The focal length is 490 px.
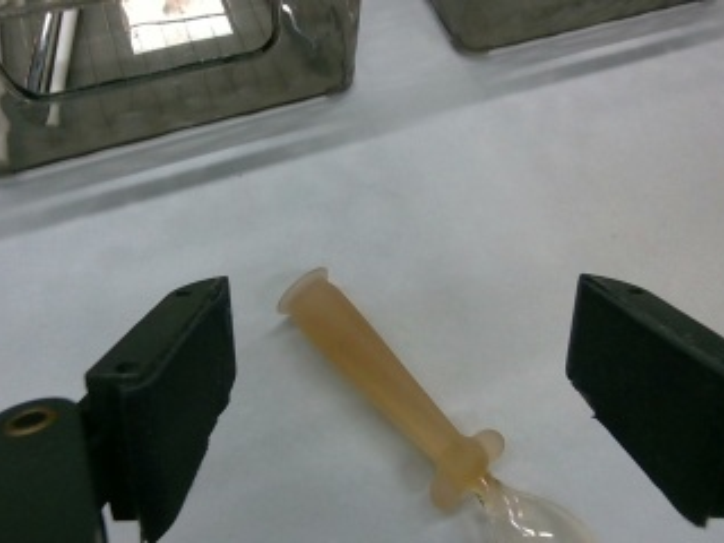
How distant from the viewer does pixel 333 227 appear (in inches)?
7.24

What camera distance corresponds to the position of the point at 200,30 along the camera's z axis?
161 mm

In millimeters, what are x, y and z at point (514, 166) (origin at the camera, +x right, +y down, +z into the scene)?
(62, -43, 200)

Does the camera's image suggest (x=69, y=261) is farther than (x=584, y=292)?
Yes

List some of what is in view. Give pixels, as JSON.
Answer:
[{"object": "clear bowl", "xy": [313, 59]}]

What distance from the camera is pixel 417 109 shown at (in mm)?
209

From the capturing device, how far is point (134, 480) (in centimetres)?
6.5

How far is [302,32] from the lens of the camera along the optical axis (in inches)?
6.76

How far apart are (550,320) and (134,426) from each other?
14.7 cm

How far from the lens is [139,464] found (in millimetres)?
64

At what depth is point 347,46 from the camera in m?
0.186

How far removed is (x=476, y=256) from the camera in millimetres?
182

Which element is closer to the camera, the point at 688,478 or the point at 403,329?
the point at 688,478

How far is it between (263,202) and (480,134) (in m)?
0.094

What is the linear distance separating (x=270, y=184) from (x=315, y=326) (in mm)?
65

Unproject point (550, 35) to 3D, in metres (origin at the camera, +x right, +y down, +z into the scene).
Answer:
(0.088, -0.110, 0.227)

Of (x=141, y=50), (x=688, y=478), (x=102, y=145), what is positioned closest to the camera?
(x=688, y=478)

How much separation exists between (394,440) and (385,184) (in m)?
0.095
